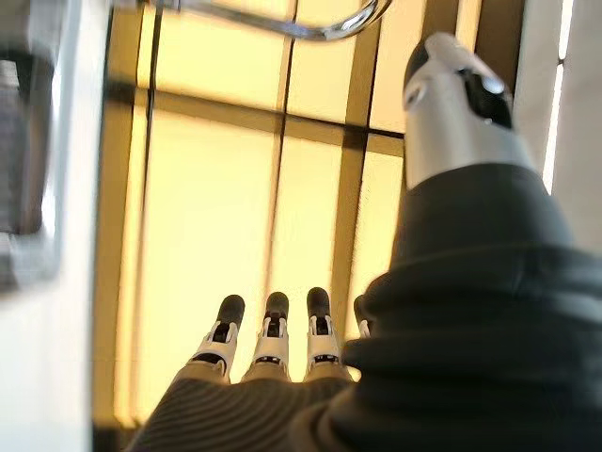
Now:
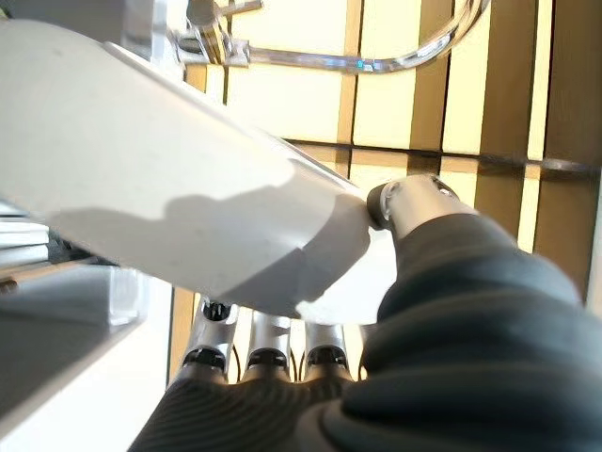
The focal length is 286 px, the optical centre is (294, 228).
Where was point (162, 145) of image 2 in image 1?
out of view
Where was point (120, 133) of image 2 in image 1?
out of view
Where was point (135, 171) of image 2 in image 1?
out of view
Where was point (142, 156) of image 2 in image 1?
out of view
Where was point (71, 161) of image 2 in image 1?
out of view
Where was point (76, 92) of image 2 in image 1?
out of view
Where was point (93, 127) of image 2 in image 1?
out of view
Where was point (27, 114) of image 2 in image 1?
out of view
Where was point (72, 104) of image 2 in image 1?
out of view
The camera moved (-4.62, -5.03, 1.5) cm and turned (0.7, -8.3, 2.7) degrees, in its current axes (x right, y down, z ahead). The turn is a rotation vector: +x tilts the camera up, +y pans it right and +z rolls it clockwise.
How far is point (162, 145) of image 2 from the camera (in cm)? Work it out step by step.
Match in image 1: out of view, so can't triangulate
Depth ≈ 7.0 cm
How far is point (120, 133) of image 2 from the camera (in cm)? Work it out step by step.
Match in image 1: out of view, so can't triangulate
Depth ≈ 6.8 cm
